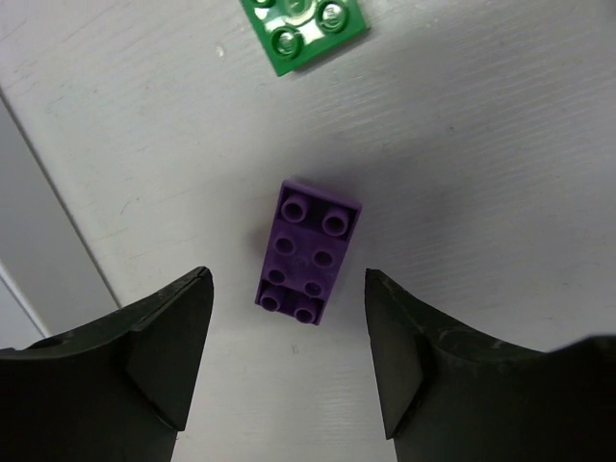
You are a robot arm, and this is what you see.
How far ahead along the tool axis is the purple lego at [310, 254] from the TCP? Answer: 0.4 in
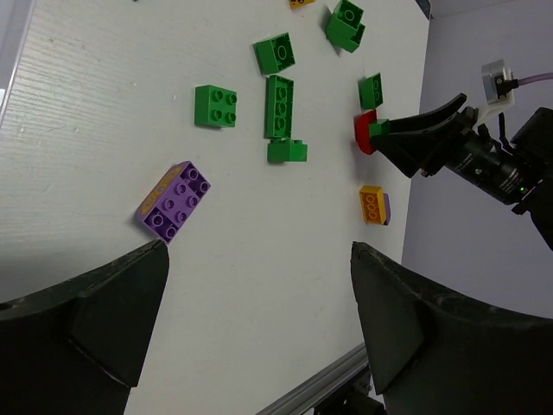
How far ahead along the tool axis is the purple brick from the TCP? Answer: 3.7 in
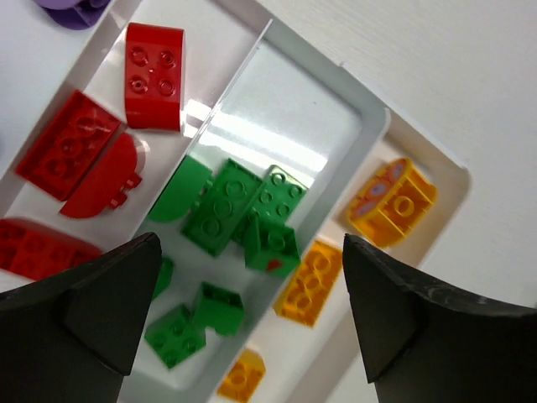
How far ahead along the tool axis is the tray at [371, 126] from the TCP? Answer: 4.5 in
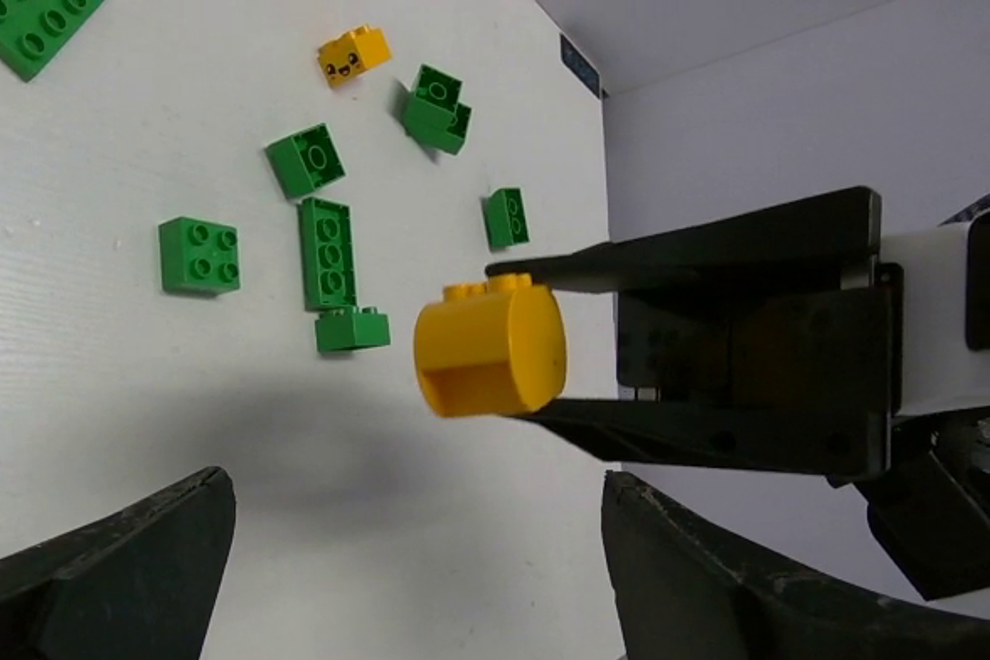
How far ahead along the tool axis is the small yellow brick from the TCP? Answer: 13.3 in
